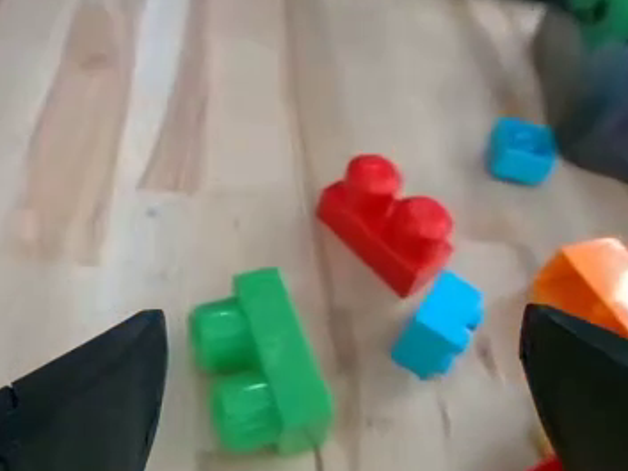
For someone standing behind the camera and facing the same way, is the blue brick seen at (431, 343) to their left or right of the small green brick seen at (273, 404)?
right
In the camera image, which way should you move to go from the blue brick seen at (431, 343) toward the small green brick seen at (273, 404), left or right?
left
